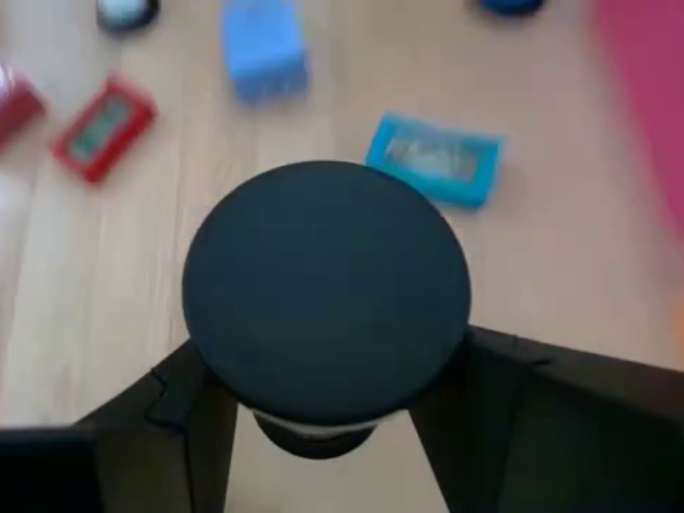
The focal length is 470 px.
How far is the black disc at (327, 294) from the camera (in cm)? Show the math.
Physical span ≈ 4.5 cm
Edge pixels: (229, 195), (422, 389)
Span in the image = √((422 − 229)² + (389 − 195)²) = 274 px
Depth = focal length × physical span / span in the image = 470 × 4.5 / 274 = 7.7 cm
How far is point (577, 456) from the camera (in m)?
0.05
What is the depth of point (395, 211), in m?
0.08
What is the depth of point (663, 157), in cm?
23.2
